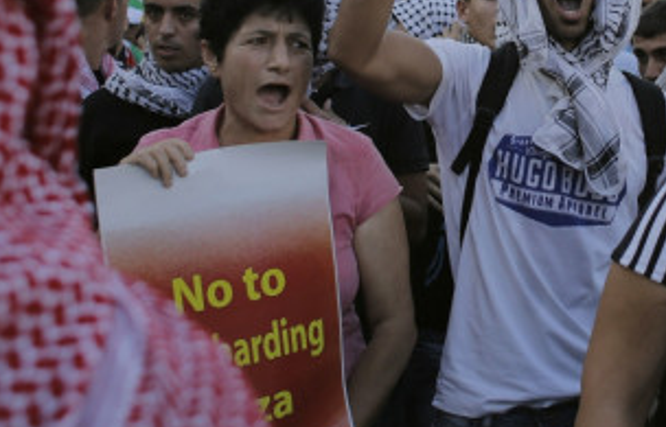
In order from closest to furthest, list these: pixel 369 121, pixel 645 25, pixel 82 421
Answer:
pixel 82 421 < pixel 369 121 < pixel 645 25

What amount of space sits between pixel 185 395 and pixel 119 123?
2657 millimetres

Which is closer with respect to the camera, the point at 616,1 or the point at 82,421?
the point at 82,421

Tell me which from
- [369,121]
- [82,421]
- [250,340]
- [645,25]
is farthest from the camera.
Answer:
[645,25]

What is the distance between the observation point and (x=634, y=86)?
3.28 m

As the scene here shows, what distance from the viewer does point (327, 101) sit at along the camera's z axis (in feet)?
12.7

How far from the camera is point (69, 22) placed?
3.57ft

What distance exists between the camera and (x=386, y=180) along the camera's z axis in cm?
314

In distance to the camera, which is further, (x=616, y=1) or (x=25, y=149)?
(x=616, y=1)

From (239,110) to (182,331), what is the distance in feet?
6.72

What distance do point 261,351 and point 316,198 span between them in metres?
0.38

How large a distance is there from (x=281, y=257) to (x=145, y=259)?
308 millimetres

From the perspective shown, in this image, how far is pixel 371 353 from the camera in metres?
3.08

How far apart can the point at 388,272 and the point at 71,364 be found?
6.97ft

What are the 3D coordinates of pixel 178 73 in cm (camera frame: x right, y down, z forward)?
(-58, -53, 459)

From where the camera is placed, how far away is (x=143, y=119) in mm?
3693

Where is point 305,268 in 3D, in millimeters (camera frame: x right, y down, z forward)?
(-61, 127, 2883)

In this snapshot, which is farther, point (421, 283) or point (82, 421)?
point (421, 283)

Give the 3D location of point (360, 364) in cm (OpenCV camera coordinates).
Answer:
(7, 38, 308)

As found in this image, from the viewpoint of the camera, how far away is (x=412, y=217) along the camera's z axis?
371 centimetres

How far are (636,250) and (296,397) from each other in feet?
3.19

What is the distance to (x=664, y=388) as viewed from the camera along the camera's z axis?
7.88 feet

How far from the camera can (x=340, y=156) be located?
3.10 meters
